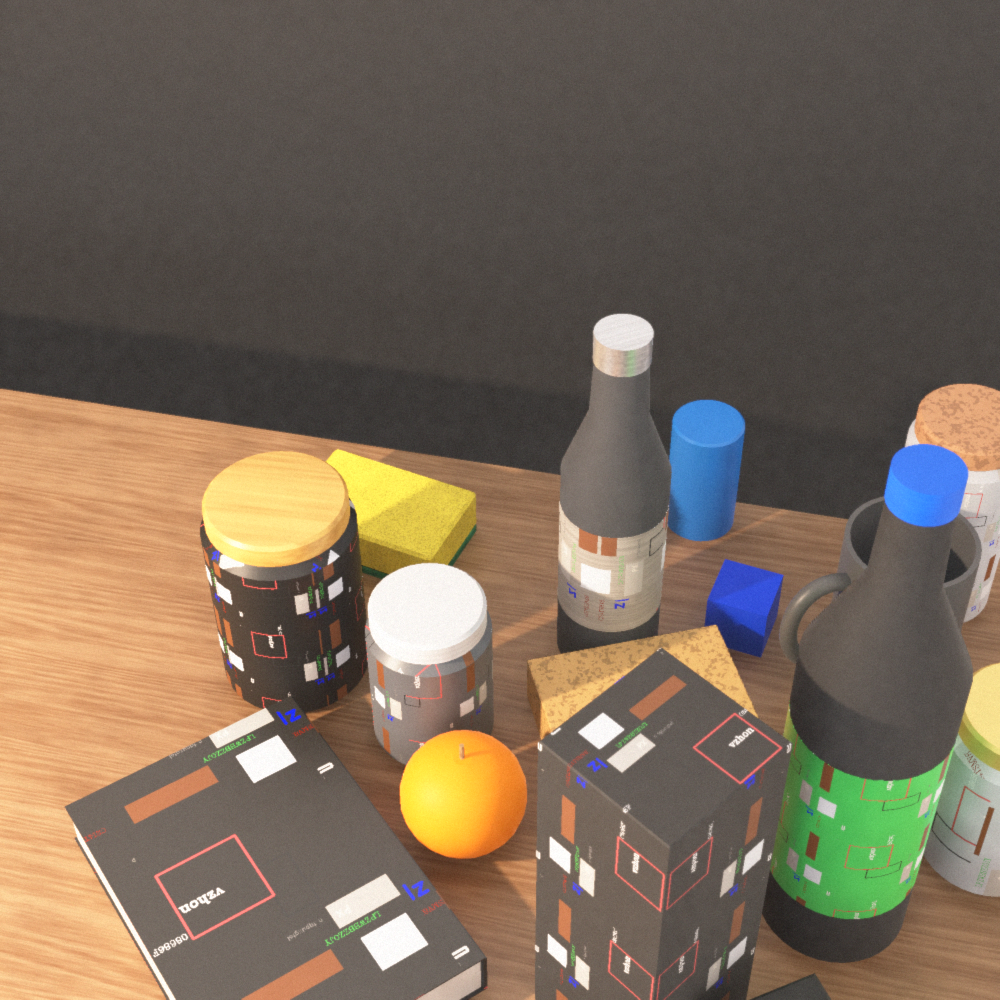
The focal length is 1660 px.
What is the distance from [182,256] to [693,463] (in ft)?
2.104

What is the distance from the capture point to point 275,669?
0.918 metres

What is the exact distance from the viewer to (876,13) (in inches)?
45.98

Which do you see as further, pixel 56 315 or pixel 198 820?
pixel 56 315

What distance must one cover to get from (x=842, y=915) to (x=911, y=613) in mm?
194

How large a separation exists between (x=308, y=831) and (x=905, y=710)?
0.323 meters

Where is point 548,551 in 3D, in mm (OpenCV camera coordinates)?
(31, 32, 1044)

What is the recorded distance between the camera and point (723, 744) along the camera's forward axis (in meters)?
0.675

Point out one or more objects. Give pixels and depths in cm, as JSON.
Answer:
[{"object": "block", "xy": [744, 606], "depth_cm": 96.0}]

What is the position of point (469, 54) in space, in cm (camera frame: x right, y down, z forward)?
(-2.3, -34.0, 126.5)

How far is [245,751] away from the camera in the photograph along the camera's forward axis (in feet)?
2.936

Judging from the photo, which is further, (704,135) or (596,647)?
(704,135)

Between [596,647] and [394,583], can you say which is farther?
[596,647]

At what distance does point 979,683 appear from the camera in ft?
2.673

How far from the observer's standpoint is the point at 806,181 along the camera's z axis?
1272 mm

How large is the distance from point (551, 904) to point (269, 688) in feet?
0.822

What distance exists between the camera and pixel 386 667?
2.841 ft

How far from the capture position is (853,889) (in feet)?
2.581
